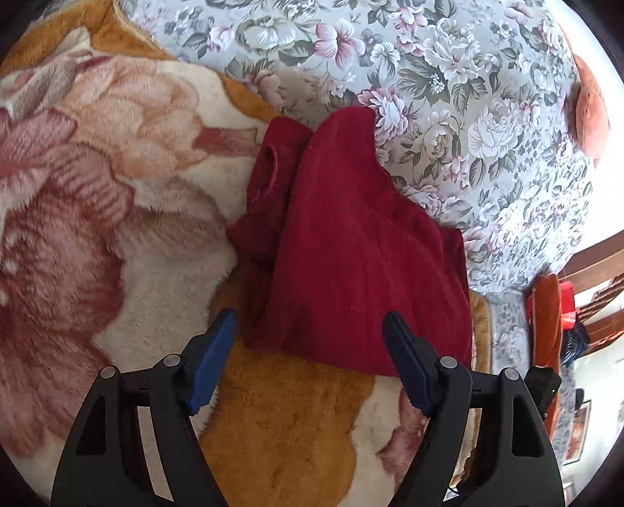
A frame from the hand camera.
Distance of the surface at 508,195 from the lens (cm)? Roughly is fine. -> 32 cm
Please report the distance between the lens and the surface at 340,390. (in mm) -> 169 mm
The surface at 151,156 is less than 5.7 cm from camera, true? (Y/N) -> N
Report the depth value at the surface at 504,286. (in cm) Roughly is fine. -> 46 cm
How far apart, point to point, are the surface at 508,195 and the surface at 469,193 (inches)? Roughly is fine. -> 4 in
